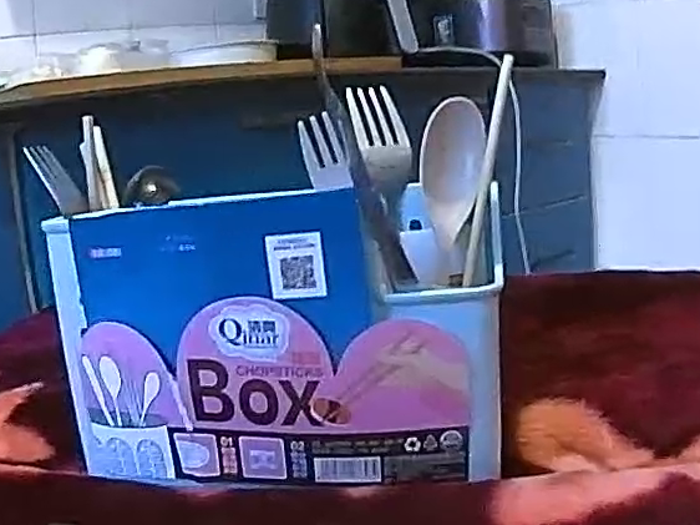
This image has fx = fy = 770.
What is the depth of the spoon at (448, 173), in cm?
33.3
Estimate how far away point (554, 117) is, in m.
1.48
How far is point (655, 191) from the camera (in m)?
1.56
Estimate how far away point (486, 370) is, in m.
0.29
